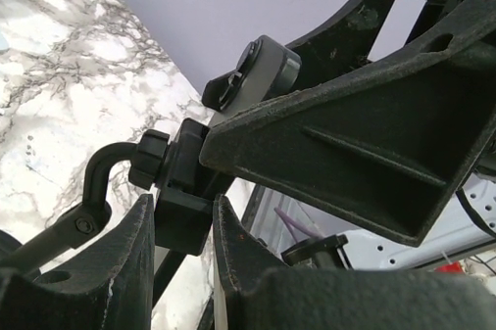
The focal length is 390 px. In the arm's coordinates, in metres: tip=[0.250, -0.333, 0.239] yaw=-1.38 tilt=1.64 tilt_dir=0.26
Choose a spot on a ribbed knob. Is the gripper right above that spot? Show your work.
Ribbed knob: pixel (148, 158)
Spot straight below the gripper: (184, 204)
Gap right in the image ≈ -0.011 m
Gap up in the image ≈ 0.028 m
Image right, in the arm's axes = (cos(yaw), sin(yaw)) = (cos(-1.38), sin(-1.38)) = (0.190, -0.982)
Image up, in the arm's axes = (-sin(yaw), cos(yaw)) = (0.982, 0.190)
Move = gap right × image right + gap up × image up = -0.011 × (0.190, -0.982) + 0.028 × (0.982, 0.190) = (0.025, 0.016) m
Goal = tip + move = (0.250, -0.333) + (0.025, 0.016) = (0.275, -0.317) m
Length of the move = √(0.025² + 0.016²) = 0.030 m
Lined up (within 0.02 m)? 0.030 ≥ 0.02, so no
